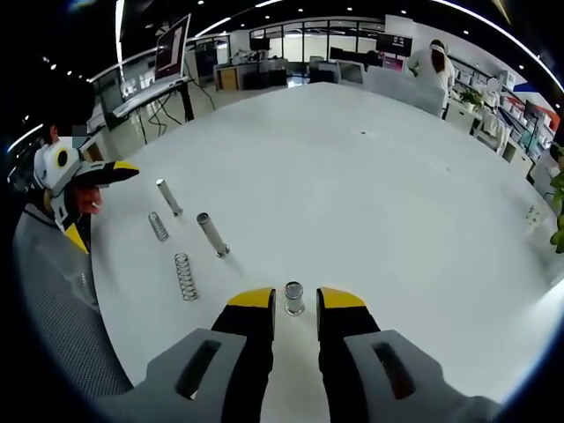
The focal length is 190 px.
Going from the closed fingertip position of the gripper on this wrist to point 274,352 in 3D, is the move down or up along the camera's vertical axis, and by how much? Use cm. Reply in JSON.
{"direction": "down", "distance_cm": 5.8}

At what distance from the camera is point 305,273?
0.571ft

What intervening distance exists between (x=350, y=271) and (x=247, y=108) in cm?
58.5

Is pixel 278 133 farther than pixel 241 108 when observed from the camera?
No

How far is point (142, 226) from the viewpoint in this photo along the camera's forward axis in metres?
0.218

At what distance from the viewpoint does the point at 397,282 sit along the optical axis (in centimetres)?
15.8

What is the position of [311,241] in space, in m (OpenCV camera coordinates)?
(0.024, 0.035, 0.200)

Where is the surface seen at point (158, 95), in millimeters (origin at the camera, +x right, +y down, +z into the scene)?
(-410, -353, 394)

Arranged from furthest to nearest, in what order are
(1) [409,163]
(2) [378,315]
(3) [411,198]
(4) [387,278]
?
(1) [409,163]
(3) [411,198]
(4) [387,278]
(2) [378,315]

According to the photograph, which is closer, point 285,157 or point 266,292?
point 266,292

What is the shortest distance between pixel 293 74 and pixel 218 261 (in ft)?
17.816

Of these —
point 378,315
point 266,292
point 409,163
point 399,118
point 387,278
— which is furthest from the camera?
point 399,118

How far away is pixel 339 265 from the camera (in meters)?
0.178

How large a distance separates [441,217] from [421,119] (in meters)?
0.610

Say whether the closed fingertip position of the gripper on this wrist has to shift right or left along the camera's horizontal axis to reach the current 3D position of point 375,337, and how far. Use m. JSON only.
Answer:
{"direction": "right", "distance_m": 0.029}

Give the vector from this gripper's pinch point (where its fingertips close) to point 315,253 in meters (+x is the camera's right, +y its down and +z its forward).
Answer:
(0.023, -0.015, 0.064)

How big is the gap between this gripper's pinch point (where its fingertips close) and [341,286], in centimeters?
6.0

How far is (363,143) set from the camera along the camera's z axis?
36.4 cm

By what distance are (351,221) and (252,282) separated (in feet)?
0.435

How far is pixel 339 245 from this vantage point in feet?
0.638

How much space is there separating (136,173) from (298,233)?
27.4 cm

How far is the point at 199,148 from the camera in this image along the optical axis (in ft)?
1.206

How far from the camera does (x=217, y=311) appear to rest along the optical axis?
146 millimetres

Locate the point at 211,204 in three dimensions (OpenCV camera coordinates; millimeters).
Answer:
(-108, -5, 243)

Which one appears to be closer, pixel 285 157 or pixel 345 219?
pixel 345 219

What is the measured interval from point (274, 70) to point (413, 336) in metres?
4.964

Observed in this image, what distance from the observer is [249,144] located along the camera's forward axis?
0.362 meters
